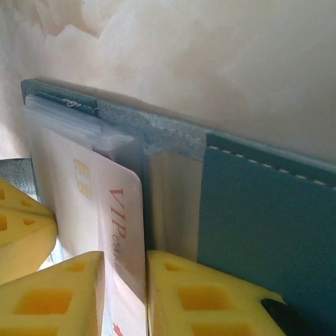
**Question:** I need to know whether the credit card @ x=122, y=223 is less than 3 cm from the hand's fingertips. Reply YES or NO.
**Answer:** YES

